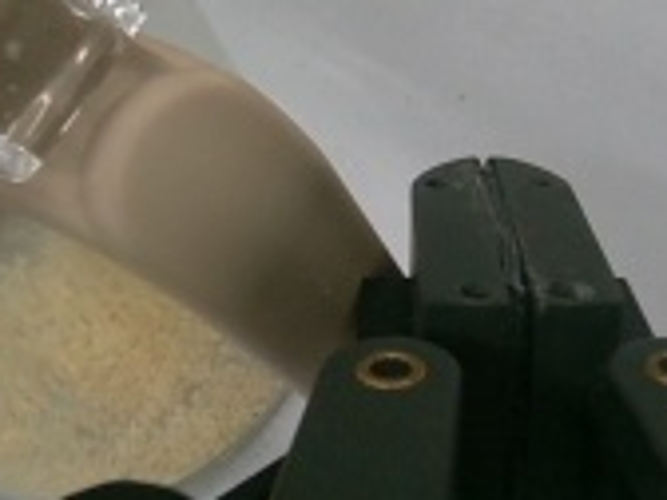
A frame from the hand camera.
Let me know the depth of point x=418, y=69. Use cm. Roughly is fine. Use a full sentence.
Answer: Point x=418, y=69 lies at roughly 18 centimetres from the camera.
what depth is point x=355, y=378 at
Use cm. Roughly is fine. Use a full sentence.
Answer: Point x=355, y=378 has a depth from the camera of 7 centimetres.
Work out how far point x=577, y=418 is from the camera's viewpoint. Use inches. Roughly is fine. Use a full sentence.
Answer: Point x=577, y=418 has a depth from the camera of 3 inches.
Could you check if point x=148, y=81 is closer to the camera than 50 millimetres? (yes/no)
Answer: No
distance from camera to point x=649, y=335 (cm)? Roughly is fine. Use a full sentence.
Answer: The estimated depth of point x=649, y=335 from the camera is 8 centimetres.
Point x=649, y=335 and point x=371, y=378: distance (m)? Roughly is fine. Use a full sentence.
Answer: Between point x=649, y=335 and point x=371, y=378, the distance is 0.03 metres.
